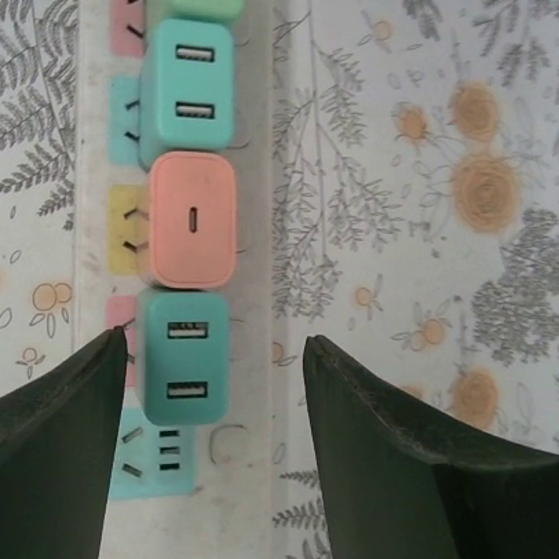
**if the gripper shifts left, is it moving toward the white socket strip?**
Yep

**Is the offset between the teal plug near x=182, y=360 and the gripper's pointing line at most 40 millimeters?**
Yep

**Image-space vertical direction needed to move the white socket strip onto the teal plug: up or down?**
Up

